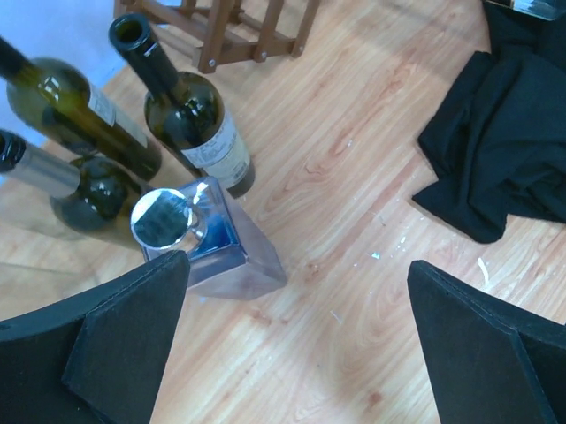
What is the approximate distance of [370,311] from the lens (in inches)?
18.72

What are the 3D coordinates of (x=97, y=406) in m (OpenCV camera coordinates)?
(-0.042, 0.044, 0.087)

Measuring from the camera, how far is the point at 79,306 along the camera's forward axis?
0.091 meters

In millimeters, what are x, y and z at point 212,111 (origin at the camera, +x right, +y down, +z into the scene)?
(-64, -91, 351)

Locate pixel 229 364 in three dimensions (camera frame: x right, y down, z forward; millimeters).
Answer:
(-67, 192, 480)

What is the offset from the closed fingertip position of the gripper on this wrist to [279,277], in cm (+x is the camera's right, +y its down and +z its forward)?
(-1.0, 5.2, 27.0)

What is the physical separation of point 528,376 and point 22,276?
446 mm

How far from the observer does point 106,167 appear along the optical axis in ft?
1.121

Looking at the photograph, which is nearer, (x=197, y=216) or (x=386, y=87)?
(x=197, y=216)

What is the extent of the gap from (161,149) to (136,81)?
124 mm

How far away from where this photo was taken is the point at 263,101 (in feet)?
1.850

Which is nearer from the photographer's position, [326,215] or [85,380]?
[85,380]

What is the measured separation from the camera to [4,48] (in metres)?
0.318

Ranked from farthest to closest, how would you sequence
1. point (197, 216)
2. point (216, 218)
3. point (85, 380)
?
point (216, 218) > point (197, 216) > point (85, 380)

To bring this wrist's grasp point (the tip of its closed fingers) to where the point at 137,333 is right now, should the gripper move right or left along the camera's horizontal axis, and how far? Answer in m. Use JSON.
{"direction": "left", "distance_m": 0.046}

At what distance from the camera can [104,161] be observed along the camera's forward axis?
1.134 feet

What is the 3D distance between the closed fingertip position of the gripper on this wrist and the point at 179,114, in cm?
23.6

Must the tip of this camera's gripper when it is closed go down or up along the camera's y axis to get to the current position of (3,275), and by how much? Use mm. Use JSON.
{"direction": "down", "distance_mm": 40}

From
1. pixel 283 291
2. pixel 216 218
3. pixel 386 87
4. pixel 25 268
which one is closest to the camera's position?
pixel 216 218

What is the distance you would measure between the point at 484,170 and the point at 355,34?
0.933 ft

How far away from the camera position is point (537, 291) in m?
0.457

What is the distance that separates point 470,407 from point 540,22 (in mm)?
606

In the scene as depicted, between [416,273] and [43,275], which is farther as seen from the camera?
[43,275]

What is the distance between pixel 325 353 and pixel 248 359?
9.7cm

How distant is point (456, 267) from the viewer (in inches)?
18.73

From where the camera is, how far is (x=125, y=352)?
10.0cm

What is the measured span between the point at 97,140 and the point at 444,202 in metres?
0.413
